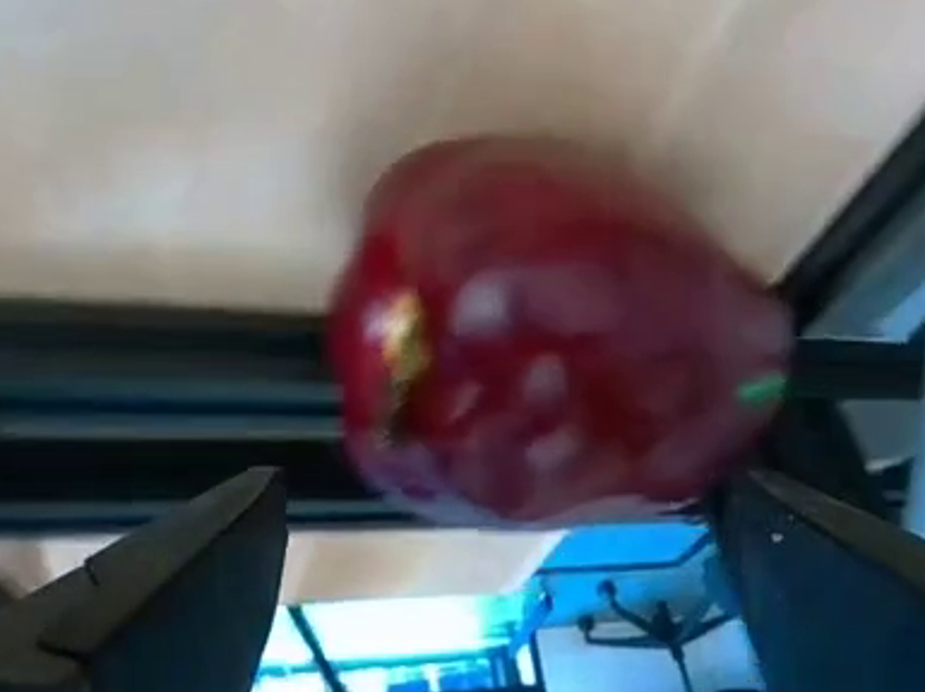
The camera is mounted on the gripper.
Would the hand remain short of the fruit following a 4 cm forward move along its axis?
no
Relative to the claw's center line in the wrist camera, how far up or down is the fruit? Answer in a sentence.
In the tool frame, the up-or-down offset from the tool line to the fruit is 1.4 cm up.
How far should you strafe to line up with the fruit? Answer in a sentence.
Compared with the fingertips, the fruit sits off to the side by 0.6 cm right.
